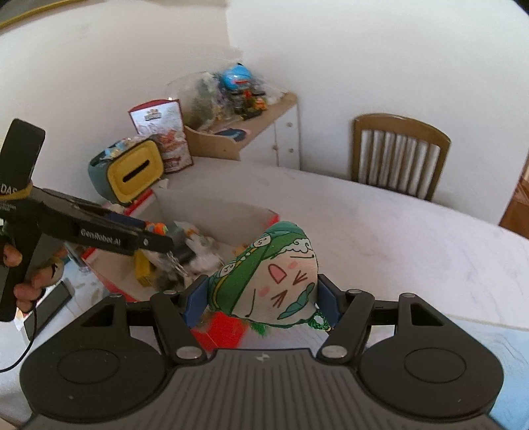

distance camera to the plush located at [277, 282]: 121 millimetres
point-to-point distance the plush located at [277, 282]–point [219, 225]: 342 millimetres
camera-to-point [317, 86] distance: 1036 millimetres
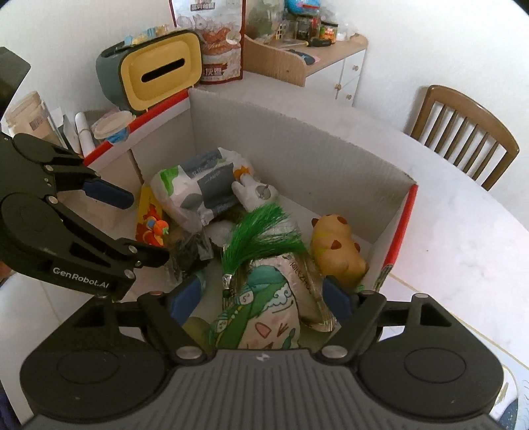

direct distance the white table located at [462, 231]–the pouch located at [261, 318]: 333 millimetres
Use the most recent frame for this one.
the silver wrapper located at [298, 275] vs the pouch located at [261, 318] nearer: the pouch
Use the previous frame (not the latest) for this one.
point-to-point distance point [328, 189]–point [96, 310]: 561 millimetres
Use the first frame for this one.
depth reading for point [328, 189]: 575 millimetres
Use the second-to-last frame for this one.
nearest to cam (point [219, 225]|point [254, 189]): point [219, 225]
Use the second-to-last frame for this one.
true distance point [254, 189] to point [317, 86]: 760 millimetres
